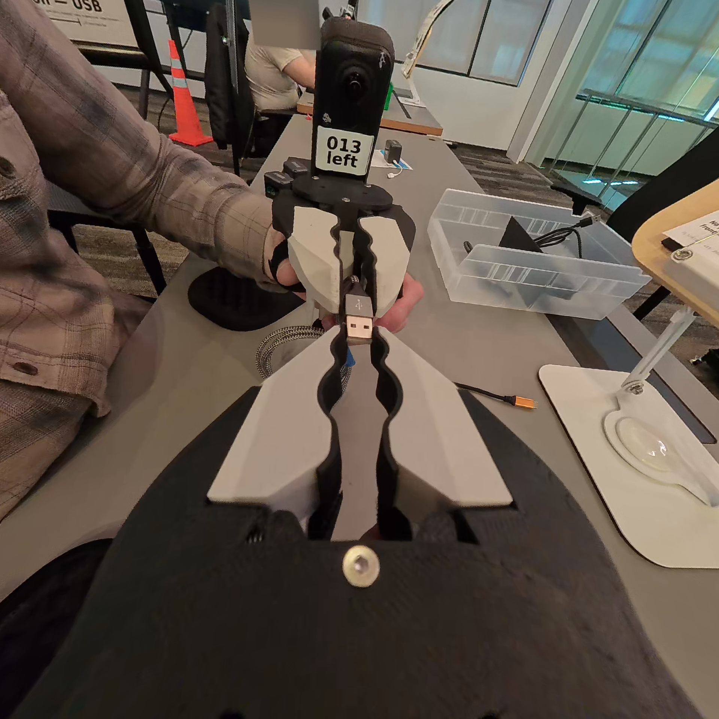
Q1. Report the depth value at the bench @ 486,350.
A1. Close to 0.415 m.

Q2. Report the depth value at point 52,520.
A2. Close to 0.218 m.

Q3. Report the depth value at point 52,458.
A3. Close to 0.226 m.

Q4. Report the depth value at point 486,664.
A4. Close to 0.040 m.

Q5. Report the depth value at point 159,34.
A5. Close to 2.966 m.

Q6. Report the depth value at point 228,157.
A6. Close to 2.827 m.

